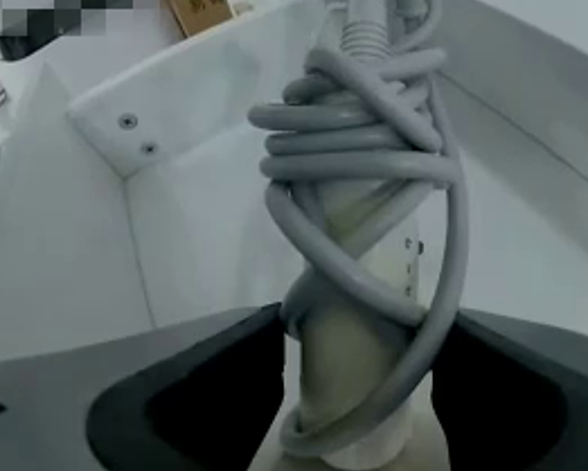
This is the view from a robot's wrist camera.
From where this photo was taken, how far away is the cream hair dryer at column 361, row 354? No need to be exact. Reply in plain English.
The depth of the cream hair dryer at column 361, row 354 is 9cm.
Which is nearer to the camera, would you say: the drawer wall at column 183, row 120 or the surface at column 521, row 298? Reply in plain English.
From the camera's viewpoint, the closer of the drawer wall at column 183, row 120 and the surface at column 521, row 298 is the surface at column 521, row 298.
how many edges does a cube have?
12 edges
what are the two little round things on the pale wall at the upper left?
they're screws set into the wall.
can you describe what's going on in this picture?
a cream-colored object with a thick grey cord wrapped around it sits between the dark jaws of a gripper. behind it are the pale walls of what looks like a drawer or box, with a couple of screws showing on one side.
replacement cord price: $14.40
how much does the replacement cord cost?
$14.40
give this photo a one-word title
tangled
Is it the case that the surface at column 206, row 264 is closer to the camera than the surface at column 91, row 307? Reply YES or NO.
NO
